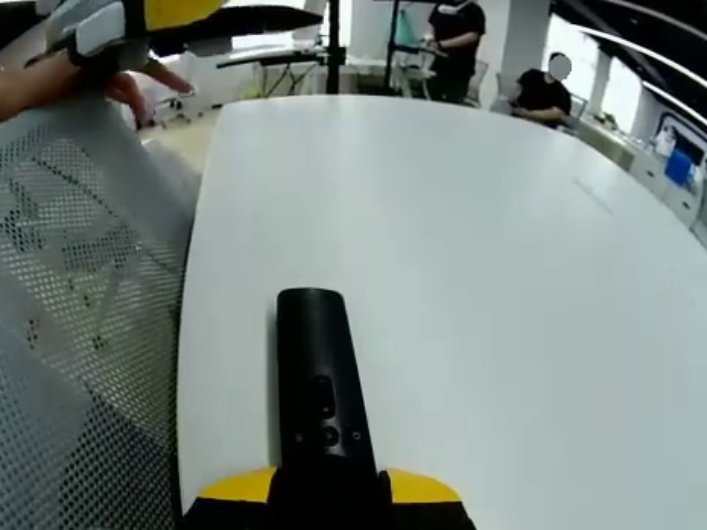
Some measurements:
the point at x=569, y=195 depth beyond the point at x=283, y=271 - 18.3 cm
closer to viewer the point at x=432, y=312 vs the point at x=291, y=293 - the point at x=291, y=293
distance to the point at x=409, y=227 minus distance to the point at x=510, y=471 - 14.3 cm
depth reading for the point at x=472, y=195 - 32.1 cm
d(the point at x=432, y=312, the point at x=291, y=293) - 8.5 cm
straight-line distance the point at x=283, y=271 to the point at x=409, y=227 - 11.1 cm
